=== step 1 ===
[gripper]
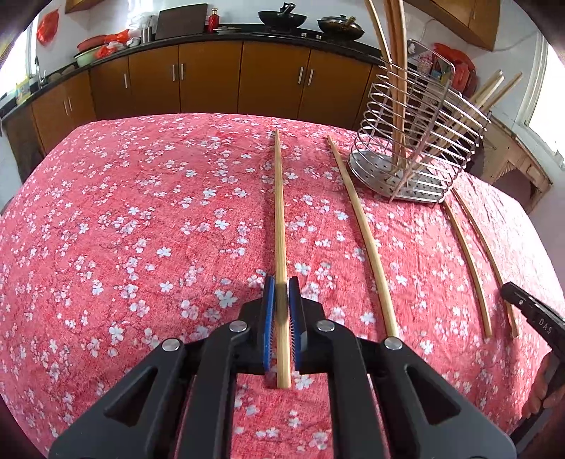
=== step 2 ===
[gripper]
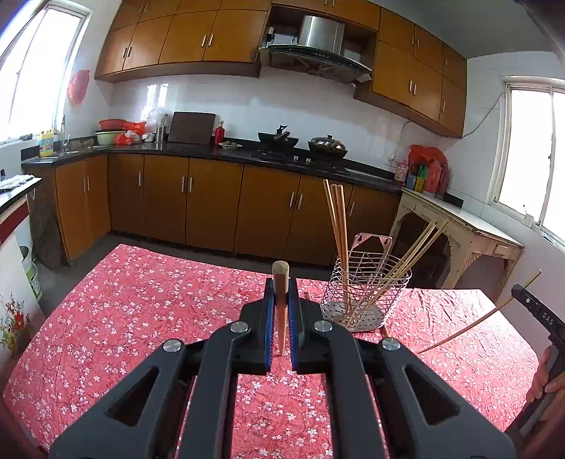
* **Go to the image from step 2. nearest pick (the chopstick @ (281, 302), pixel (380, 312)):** the chopstick @ (281, 302)
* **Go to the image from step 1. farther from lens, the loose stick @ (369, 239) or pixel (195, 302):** the loose stick @ (369, 239)
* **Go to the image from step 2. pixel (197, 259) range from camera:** 1489 mm
